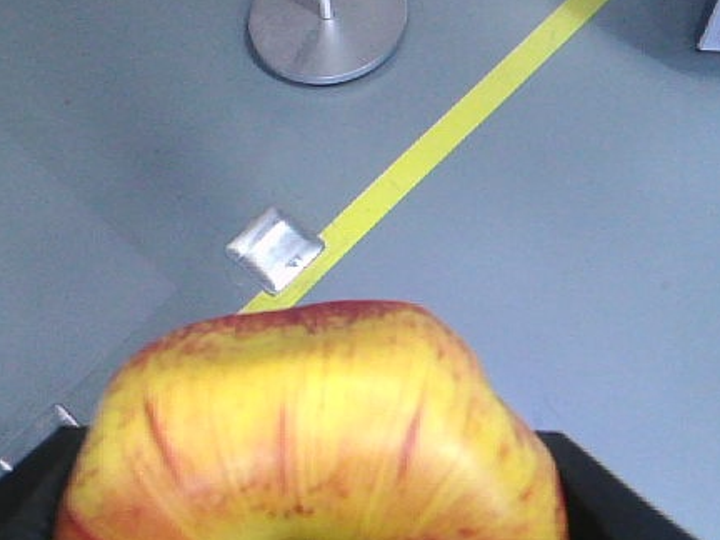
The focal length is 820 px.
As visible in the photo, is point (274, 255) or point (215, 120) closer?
point (274, 255)

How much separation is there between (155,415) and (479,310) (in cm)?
112.2

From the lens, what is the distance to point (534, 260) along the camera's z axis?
122.9 cm

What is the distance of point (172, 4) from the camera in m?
1.533

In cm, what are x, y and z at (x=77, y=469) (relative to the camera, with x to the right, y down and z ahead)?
(-3.4, 2.4, 9.7)

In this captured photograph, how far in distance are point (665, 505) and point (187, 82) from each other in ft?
3.317

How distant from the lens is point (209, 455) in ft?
0.304

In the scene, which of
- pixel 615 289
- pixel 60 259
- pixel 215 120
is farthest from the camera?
pixel 215 120

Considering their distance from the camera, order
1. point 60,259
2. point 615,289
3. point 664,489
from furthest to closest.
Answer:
point 60,259 > point 615,289 > point 664,489

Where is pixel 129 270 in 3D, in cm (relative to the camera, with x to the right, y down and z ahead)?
(-36.3, 0.1, 128.0)

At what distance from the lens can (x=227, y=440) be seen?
0.093m

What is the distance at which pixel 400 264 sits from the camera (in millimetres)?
1244

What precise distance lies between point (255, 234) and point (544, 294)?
17.62 inches

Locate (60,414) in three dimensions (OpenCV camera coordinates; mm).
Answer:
(-438, 212, 1186)

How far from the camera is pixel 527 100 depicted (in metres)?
1.361

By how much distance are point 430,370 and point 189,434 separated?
0.029 m

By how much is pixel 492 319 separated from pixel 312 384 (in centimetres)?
111.6

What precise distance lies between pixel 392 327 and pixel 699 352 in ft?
3.750

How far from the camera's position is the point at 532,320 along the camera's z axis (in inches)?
46.71

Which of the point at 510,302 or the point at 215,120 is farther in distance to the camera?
the point at 215,120

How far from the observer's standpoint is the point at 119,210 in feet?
4.374

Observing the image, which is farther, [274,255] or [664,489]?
[274,255]

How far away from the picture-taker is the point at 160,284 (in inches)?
49.76
